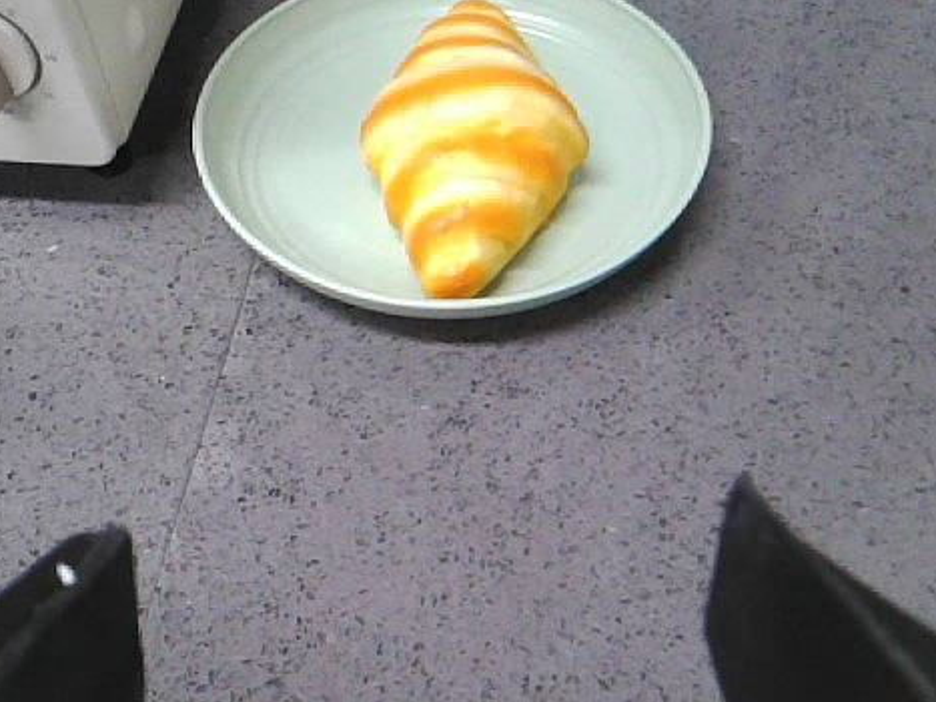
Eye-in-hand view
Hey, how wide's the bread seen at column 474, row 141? Approx. 7.5 cm
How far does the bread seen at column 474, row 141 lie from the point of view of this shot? Approx. 34.2 cm
